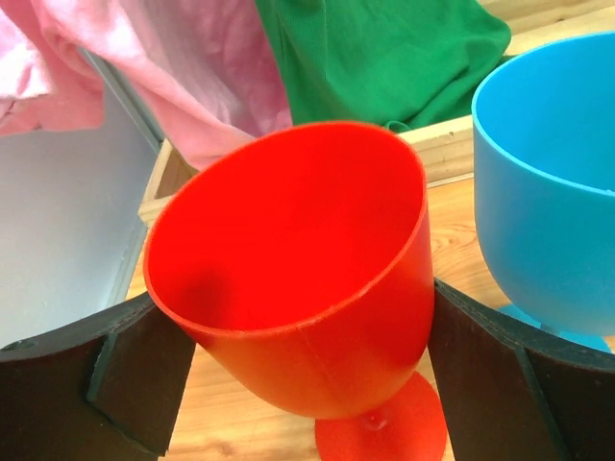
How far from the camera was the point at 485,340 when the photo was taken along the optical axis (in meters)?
0.092

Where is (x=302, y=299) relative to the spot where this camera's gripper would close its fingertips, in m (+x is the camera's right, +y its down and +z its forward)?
(-0.004, 0.011, 0.022)

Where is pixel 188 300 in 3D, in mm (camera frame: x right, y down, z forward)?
(-40, 21, 119)

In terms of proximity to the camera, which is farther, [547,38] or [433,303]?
[547,38]

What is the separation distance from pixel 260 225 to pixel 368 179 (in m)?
0.046

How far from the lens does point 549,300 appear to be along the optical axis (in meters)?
0.122

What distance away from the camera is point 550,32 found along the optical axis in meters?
0.429

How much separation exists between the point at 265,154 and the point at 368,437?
0.530 ft

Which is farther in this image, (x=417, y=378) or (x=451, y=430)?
(x=417, y=378)

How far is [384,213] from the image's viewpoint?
137 mm

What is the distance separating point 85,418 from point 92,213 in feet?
1.310

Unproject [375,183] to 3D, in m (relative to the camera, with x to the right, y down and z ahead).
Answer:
(0.021, -0.017, 0.130)

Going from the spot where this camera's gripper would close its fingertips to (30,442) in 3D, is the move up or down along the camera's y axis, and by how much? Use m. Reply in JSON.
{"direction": "down", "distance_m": 0.017}

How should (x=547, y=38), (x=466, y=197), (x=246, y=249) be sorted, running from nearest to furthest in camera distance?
1. (x=246, y=249)
2. (x=466, y=197)
3. (x=547, y=38)

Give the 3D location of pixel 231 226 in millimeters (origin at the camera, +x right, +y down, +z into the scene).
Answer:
(-31, -3, 140)

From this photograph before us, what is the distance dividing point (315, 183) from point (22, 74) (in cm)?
14.1

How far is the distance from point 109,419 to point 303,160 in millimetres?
96

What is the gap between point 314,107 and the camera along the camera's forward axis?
0.930 ft

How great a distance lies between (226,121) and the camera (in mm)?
296

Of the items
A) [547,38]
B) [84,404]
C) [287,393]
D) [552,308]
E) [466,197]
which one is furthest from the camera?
[547,38]

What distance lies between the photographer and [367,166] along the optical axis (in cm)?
12.7

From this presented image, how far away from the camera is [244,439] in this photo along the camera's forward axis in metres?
0.229

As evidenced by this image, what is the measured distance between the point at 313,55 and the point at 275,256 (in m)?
0.149

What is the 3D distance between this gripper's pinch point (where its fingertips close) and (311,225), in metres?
0.023

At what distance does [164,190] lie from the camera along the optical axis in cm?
35.7

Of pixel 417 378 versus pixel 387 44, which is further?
pixel 387 44

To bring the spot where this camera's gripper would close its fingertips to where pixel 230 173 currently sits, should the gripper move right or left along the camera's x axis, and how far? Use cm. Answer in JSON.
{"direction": "left", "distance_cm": 2.9}
